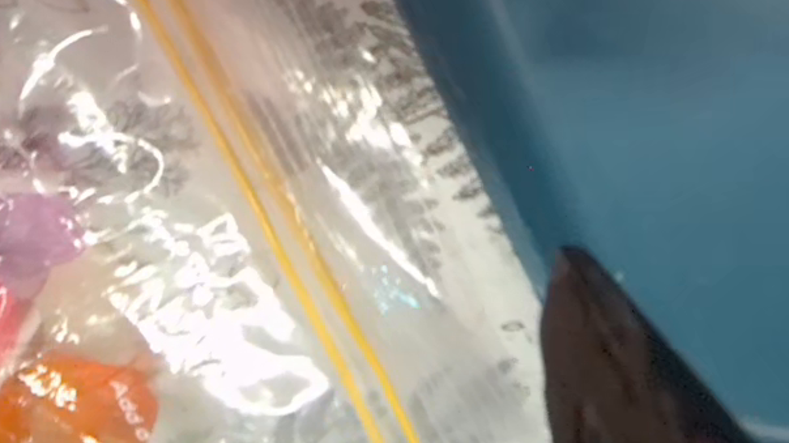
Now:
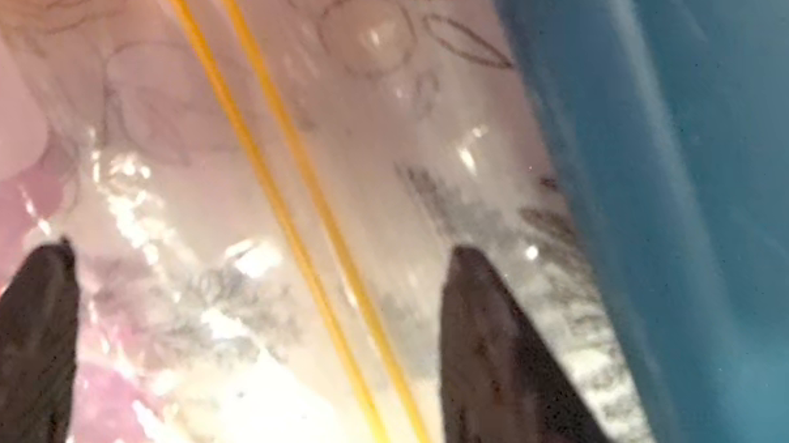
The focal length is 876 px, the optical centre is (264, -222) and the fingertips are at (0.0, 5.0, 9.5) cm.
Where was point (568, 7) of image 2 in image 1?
out of view
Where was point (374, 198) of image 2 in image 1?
[244, 16]
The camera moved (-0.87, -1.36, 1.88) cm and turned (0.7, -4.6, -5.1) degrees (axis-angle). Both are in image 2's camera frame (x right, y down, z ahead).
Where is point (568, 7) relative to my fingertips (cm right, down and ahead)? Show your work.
Same point in image 1: out of view, so can't triangulate
Depth ≈ 8.4 cm
Right of the camera = (x - centre x) * depth / focal length = (568 - 264) * 8.4 / 876 = 2.9 cm
Down from the camera = (y - centre y) * depth / focal length = (7 - (-222)) * 8.4 / 876 = 2.2 cm
Offset = (right, down, depth) - fingertips = (2.9, 2.2, 8.4) - (0.0, 5.0, 9.5) = (2.9, -2.8, -1.1) cm
Between the fingers? no
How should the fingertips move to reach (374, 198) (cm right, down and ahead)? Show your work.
Same point in image 1: (244, 16)
Lens distortion: small
Without the rotation = (244, 16) rotated by (-0.7, 4.6, 5.1) degrees = (293, 28)
Shift in y = 28 - 198 = -170 px
Pixels from centre = 28 - (-222) = 250 px
Depth = (focal length * move down - pixels from centre * move ahead) / shift = (876 * (-1.36) - 250 * 1.88) / (-170) = (-1191.36 - 470) / (-170) = -1661.36 / (-170) = 9.8 cm
Right of the camera ≈ 1.2 cm
Down from the camera ≈ 4.4 cm
Offset = (right, down, depth) - fingertips = (1.2, 4.4, 9.8) - (0.0, 5.0, 9.5) = (1.2, -0.6, 0.3) cm
Between the fingers? maybe
